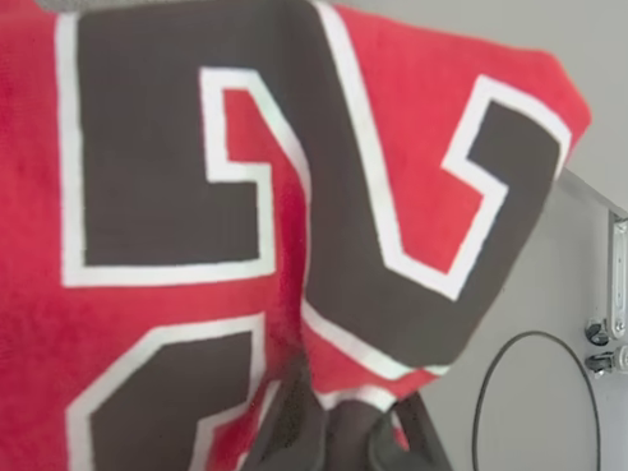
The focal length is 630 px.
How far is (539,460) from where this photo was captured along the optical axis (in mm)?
941

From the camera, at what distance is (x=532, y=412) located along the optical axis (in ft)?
3.151

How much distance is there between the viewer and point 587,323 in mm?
1112

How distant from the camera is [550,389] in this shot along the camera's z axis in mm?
1002

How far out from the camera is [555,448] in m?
0.972

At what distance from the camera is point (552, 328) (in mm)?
1041

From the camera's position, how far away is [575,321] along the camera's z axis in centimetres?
108.7

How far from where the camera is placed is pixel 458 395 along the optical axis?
2.817ft
